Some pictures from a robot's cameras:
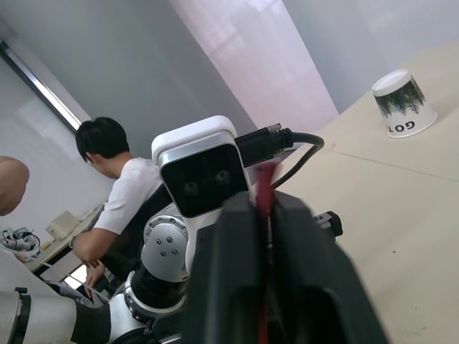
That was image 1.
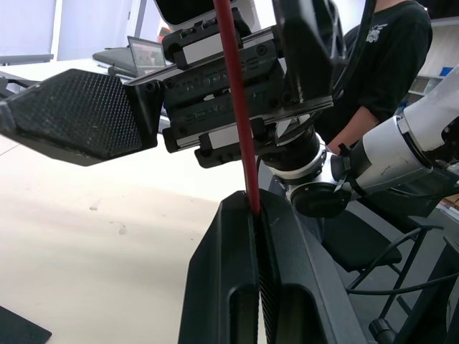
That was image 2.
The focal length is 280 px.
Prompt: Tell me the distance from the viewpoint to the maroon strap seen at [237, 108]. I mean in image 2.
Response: Estimated at 7.1 cm.

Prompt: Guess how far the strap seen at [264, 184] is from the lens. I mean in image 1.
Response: 8.2 cm.

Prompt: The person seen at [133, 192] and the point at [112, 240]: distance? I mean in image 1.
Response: approx 19.8 cm

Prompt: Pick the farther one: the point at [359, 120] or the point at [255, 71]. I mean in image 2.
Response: I think the point at [359, 120].

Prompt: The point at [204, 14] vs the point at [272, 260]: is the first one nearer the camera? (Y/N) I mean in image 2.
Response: N

